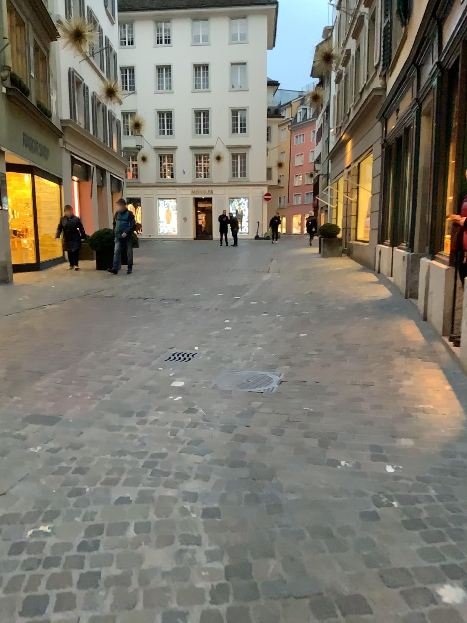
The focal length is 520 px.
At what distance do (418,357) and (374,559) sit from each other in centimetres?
282

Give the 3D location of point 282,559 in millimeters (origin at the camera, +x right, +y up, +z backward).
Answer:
(182, -936, -1896)

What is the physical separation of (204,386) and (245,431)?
85cm

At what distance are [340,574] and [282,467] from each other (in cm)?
80

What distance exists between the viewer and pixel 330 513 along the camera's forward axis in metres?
2.17

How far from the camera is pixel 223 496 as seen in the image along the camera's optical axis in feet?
7.64

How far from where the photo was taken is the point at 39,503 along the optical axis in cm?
232

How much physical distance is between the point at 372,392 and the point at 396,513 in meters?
1.53

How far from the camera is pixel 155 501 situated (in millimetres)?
2301

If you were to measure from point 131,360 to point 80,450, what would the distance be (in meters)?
1.72

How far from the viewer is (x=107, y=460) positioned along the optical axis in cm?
271

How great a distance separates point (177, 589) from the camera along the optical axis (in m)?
1.76

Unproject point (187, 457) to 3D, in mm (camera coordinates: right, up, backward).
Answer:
(-238, -804, -2717)

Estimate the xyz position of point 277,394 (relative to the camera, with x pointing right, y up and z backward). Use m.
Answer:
(0.32, -0.63, -3.64)

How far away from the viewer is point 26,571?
6.15 ft

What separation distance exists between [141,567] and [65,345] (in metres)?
3.39

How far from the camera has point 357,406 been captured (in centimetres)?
337

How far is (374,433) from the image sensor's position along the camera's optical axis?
9.67 feet
